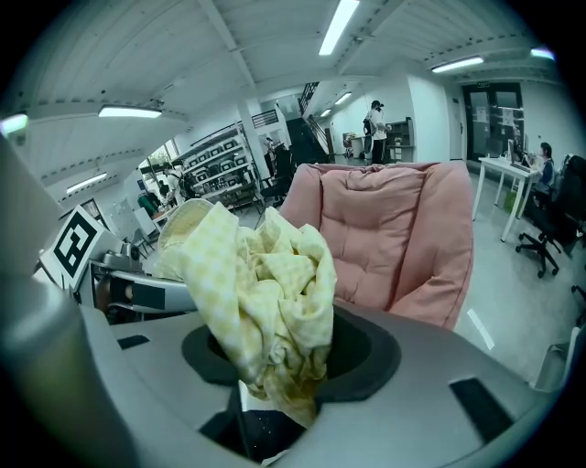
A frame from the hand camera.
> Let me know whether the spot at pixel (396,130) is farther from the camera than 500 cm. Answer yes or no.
No
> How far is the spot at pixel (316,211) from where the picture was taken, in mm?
571 mm
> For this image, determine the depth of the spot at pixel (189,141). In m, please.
2.942 m
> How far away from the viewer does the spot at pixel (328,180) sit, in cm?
52.4 cm
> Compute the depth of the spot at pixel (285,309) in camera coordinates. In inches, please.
3.1 in
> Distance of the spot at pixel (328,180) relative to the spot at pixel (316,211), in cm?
13.6 cm
